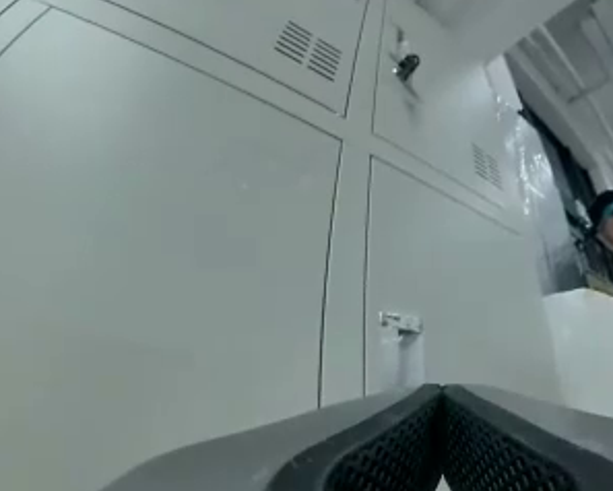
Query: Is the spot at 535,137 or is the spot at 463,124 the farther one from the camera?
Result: spot at 535,137
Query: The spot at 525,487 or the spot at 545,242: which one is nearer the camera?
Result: spot at 525,487
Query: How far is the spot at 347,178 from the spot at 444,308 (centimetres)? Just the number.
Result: 14
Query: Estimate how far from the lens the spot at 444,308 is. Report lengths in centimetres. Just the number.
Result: 25
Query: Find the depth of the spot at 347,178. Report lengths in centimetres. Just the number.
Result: 26
